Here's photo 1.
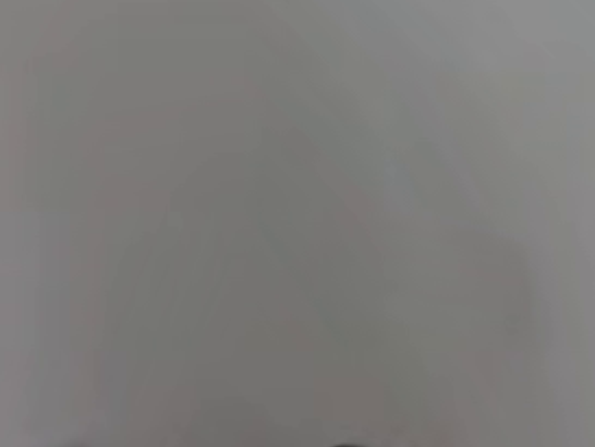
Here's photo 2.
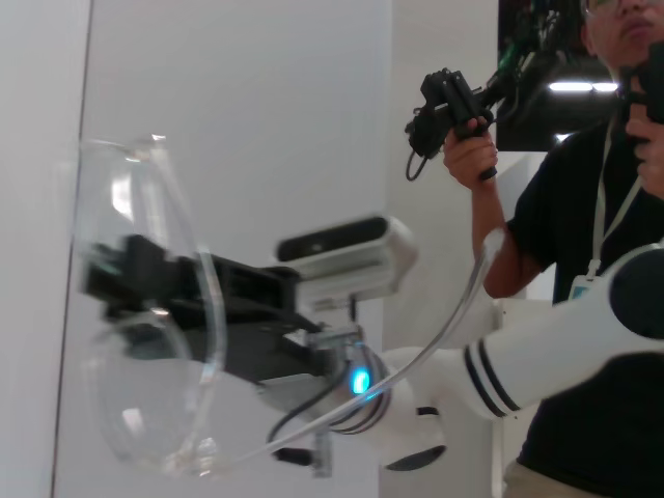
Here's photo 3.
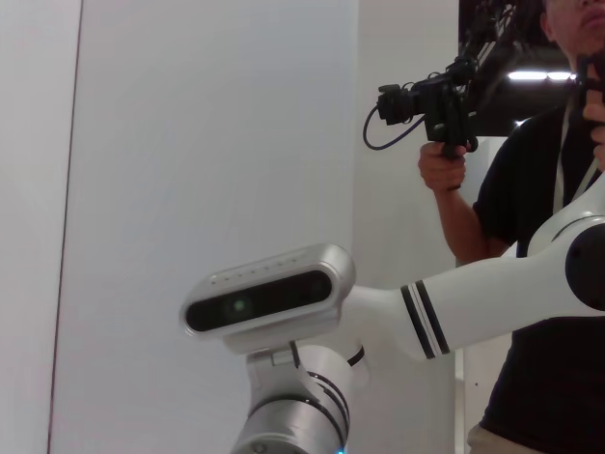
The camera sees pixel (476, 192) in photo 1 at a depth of 33.6 centimeters.
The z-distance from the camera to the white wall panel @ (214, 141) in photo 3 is 85.1 centimeters.
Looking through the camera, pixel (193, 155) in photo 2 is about 84.3 centimeters away.
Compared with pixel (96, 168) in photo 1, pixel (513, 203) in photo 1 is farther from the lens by 5.0 centimeters.
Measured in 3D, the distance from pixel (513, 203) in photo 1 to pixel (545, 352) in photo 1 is 4.1 centimeters.
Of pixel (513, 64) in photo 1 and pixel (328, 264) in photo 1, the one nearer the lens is pixel (328, 264) in photo 1.
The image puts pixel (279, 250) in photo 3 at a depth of 82.9 centimeters.
